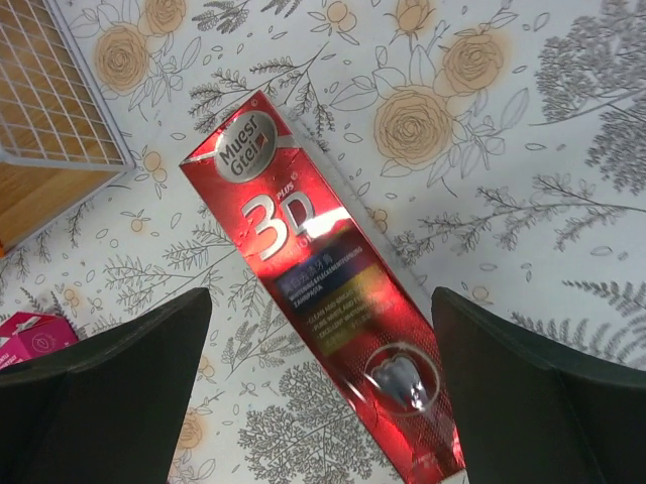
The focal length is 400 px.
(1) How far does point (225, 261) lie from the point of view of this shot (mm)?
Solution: Around 240 millimeters.
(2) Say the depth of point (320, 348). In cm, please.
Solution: Around 18.7 centimeters.
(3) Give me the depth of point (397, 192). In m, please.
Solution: Around 0.208 meters.
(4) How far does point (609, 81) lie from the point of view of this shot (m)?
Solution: Around 0.178 meters.
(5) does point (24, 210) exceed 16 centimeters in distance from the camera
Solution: Yes.
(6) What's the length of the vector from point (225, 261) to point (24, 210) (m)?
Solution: Around 0.143 meters.
